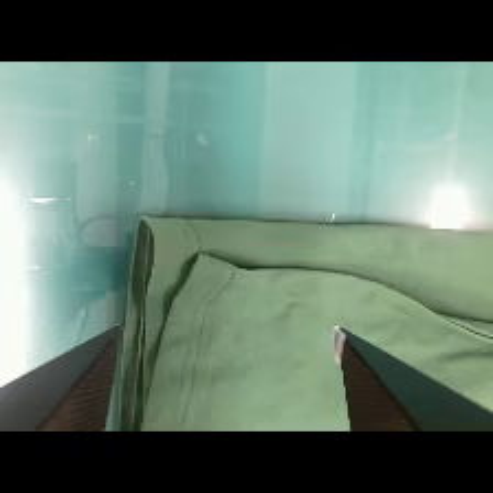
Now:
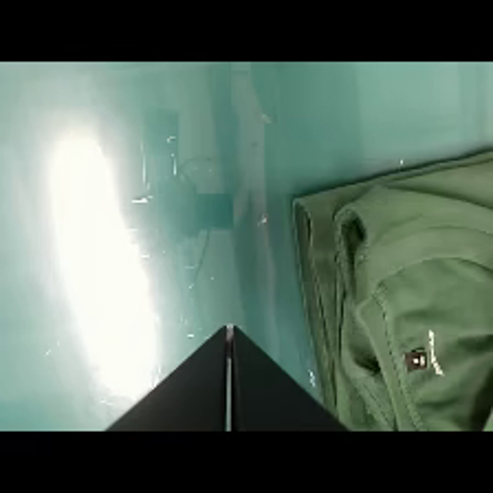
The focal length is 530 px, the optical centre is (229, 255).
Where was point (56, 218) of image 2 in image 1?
out of view
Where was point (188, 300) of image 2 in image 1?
[65, 326]
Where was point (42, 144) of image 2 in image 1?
out of view
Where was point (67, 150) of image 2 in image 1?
out of view
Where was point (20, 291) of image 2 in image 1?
out of view
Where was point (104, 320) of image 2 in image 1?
out of view
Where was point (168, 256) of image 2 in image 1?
[51, 268]
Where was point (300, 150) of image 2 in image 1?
[226, 175]
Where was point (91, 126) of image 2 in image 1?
out of view
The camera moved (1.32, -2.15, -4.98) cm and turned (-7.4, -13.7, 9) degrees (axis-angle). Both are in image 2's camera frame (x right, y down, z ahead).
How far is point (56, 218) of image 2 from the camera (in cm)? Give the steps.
In image 1: out of view, so can't triangulate
Depth ~ 33.0 cm
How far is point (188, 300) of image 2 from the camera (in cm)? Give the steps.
In image 1: (65, 326)
Lens distortion: small
Without the rotation = (65, 326) rotated by (7.4, 13.7, -9) degrees = (204, 269)
Parallax in y = 269 - 300 = -31 px
Pixels from centre = 269 - 255 = 14 px
Depth = (focal length * move down - pixels from centre * move ahead) / parallax = (530 * (-2.15) - 14 * (-4.98)) / (-31) = (-1139.5 - (-69.72)) / (-31) = -1069.78 / (-31) = 34.5 cm
